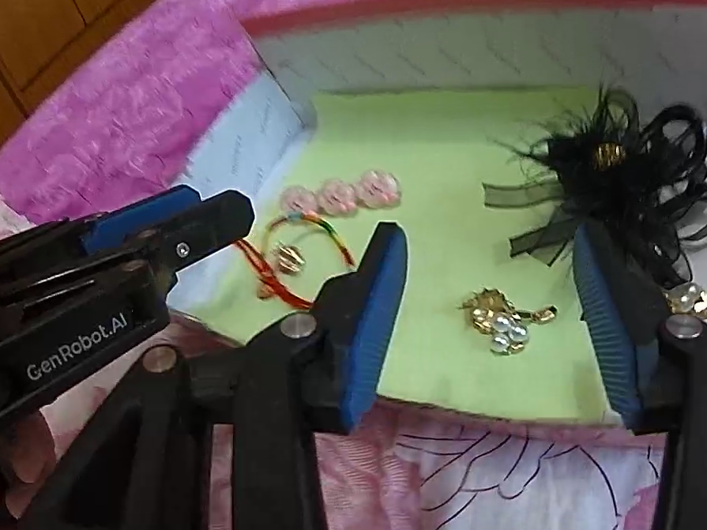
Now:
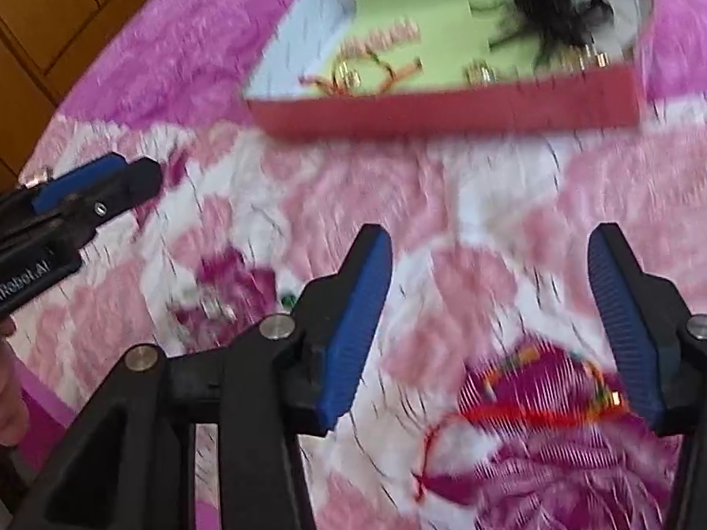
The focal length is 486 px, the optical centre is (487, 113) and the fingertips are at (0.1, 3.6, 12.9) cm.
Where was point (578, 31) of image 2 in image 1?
[669, 253]
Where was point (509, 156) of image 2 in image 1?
[533, 484]
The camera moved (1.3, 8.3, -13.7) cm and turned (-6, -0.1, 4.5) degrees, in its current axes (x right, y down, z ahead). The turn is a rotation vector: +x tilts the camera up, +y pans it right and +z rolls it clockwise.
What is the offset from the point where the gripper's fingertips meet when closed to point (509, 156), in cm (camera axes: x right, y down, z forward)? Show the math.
In image 1: (533, 484)
Lens distortion: too large to triangulate
Depth ≈ 27.5 cm
Right of the camera = (x − centre x) × depth ÷ focal length = (509 − 487) × 27.5 ÷ 486 = 1.2 cm
Down from the camera = (y − centre y) × depth ÷ focal length = (156 − 113) × 27.5 ÷ 486 = 2.4 cm
From the fingertips = (right, down, depth) − fingertips = (1.2, 2.4, 27.5) − (0.1, 3.6, 12.9) = (1.1, -1.2, 14.6) cm
Between the fingers? no
